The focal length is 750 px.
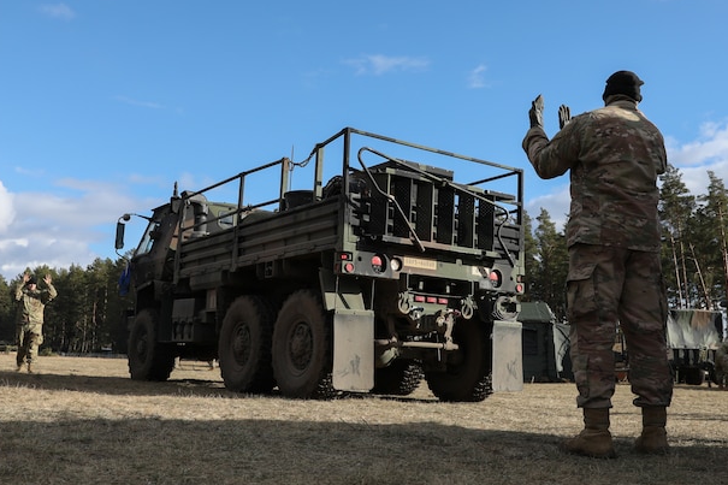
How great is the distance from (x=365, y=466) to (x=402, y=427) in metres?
1.96

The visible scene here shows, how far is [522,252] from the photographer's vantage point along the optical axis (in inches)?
361

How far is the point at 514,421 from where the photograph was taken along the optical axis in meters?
6.15

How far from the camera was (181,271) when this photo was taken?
1103 cm

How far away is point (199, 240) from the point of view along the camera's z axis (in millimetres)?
10761

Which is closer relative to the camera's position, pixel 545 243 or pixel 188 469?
pixel 188 469

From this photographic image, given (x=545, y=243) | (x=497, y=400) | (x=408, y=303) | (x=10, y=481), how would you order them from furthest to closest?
(x=545, y=243)
(x=497, y=400)
(x=408, y=303)
(x=10, y=481)

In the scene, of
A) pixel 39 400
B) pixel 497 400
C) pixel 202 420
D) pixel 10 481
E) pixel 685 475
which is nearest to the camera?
pixel 10 481

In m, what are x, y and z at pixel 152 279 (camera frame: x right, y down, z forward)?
(-3.36, 0.59, 12.10)

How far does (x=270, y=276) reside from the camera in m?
8.88

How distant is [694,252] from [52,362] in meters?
38.1

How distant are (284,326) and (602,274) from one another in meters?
4.84

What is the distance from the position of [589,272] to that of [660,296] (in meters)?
0.53

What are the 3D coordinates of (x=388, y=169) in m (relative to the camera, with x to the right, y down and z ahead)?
(0.26, -0.79, 8.02)

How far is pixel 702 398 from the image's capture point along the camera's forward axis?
476 inches

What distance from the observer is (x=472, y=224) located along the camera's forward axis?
8546mm

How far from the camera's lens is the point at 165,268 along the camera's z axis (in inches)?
461

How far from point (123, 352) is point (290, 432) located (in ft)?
28.4

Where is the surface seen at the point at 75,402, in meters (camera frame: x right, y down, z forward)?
(-2.49, 1.38, 6.62)

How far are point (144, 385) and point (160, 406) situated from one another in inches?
159

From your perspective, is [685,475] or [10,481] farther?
[685,475]

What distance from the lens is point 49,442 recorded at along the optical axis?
13.2 ft

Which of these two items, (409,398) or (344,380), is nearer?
(344,380)
